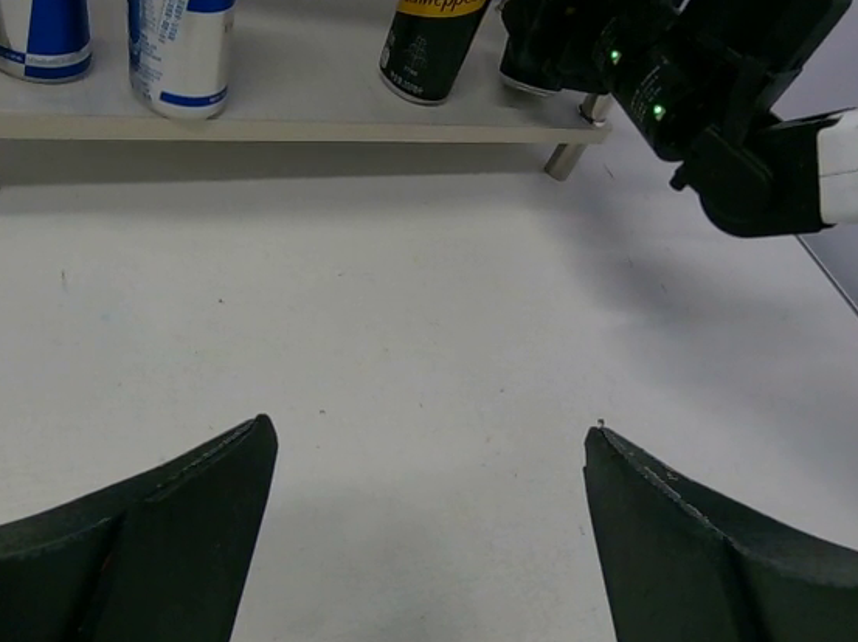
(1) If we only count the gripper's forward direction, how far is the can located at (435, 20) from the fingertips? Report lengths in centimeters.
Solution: 34.4 centimeters.
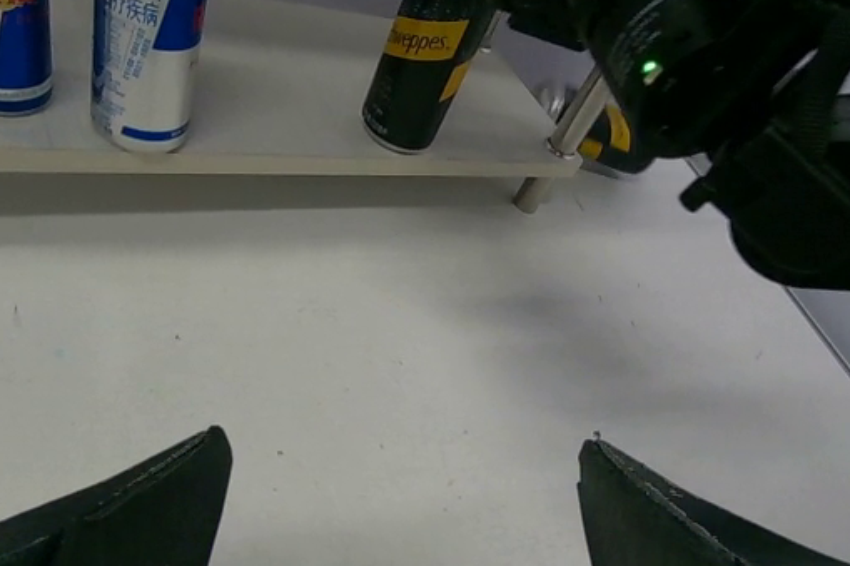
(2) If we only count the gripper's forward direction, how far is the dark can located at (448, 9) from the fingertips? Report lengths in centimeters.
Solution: 33.3 centimeters.
